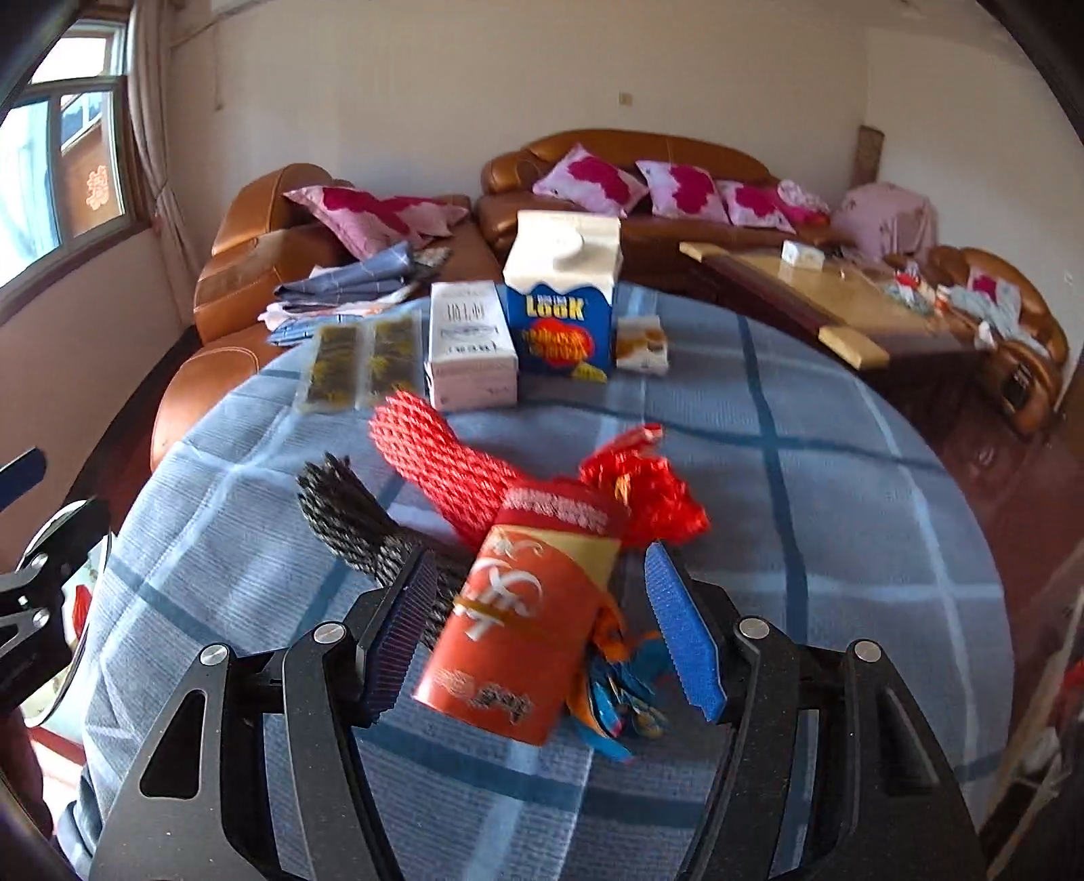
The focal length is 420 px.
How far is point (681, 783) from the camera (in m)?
0.102
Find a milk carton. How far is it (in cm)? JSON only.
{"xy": [562, 267], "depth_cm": 24.3}
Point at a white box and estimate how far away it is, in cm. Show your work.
Location: (472, 365)
Edge pixels: (429, 347), (514, 345)
Span in pixels = sqrt((514 - 429)^2 + (347 - 345)^2) = 85 px
Actual span: about 5.3 cm
Depth = focal length * actual span / span in pixels = 420 * 5.3 / 85 = 26.2 cm
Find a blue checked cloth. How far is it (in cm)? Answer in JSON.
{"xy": [841, 533], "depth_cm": 17.2}
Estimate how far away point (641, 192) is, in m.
1.891
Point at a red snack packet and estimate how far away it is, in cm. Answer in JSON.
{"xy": [506, 659], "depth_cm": 11.1}
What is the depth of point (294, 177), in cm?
118.8
